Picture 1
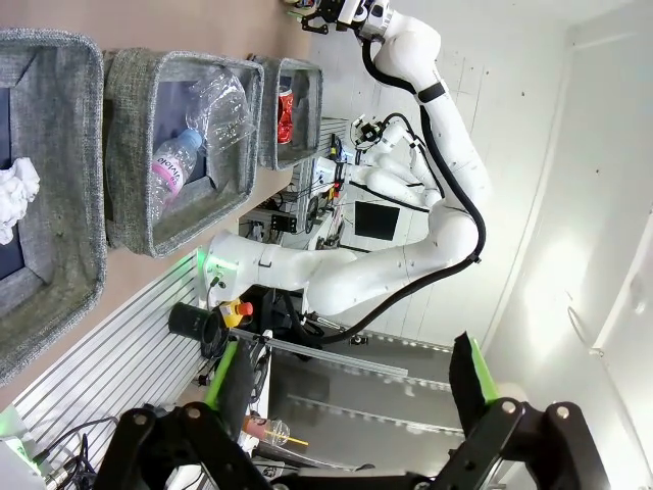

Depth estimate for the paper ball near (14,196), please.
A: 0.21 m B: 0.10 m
A
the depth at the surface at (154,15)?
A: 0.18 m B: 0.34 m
B
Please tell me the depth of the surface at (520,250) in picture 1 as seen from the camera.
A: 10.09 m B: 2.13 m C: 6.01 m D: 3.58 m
D
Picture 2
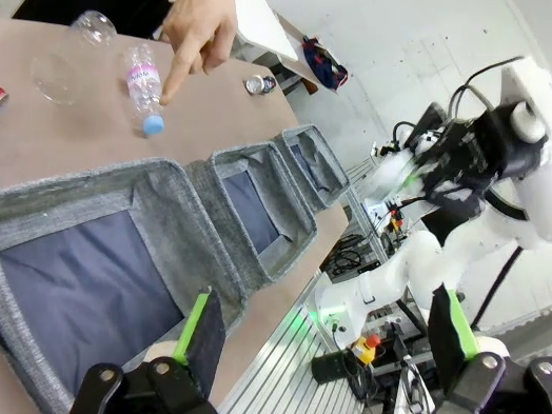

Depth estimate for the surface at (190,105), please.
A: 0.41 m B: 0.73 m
B
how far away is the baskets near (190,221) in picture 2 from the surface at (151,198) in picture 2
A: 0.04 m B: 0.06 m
B
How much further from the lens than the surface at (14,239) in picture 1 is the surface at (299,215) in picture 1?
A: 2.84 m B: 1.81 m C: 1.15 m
B
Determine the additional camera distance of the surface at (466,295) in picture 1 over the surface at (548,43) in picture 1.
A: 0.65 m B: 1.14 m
B
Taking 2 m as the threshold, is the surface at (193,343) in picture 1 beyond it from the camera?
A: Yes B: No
B
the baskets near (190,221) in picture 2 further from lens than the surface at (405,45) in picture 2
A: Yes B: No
B
